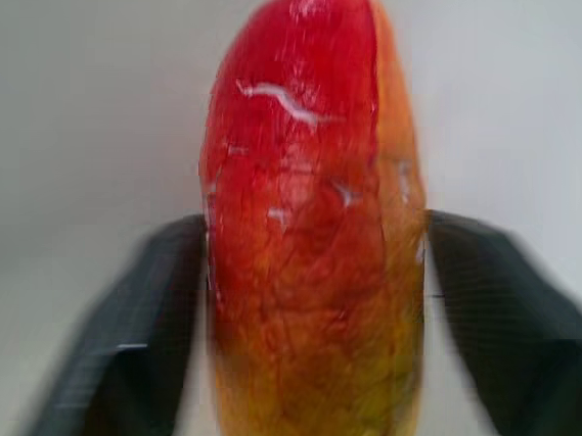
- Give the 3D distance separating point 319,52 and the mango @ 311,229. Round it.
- Close to 0.03 m.
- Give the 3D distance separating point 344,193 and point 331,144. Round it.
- Close to 0.01 m.
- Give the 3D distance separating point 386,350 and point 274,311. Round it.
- Close to 0.02 m.
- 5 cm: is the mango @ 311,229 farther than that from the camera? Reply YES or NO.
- YES.
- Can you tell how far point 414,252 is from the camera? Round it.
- Point 414,252 sits about 0.08 m away.
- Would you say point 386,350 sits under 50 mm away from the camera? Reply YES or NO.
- NO.
